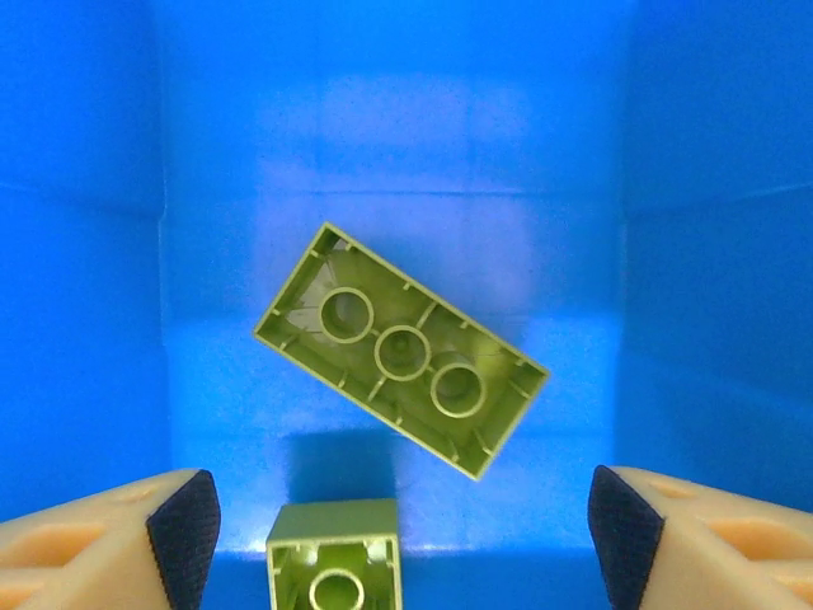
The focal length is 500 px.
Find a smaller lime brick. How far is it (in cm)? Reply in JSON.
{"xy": [334, 554], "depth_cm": 12.2}
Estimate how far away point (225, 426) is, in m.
0.137
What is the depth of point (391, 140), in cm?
13.4
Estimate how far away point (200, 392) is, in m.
0.136
